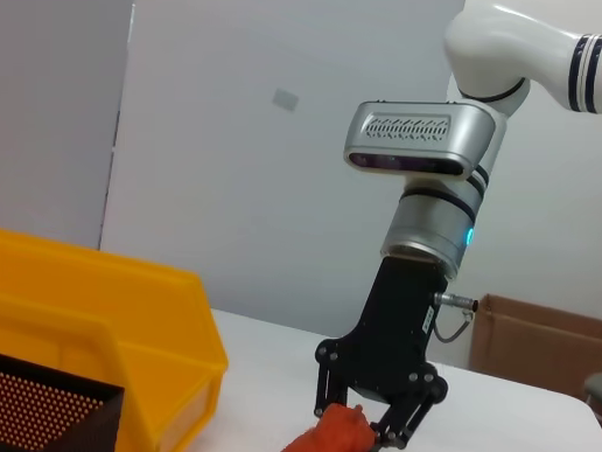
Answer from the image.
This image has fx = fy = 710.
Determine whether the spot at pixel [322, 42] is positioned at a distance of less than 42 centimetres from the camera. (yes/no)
No

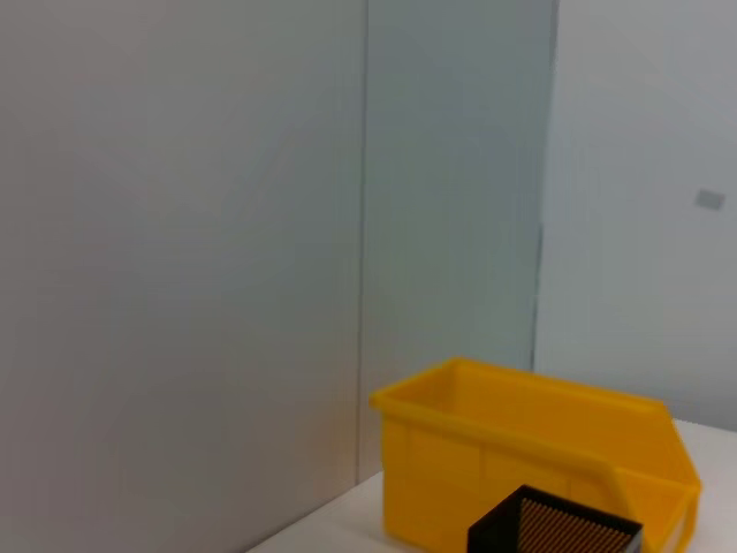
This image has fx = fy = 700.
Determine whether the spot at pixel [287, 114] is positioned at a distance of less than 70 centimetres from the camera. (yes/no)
Yes

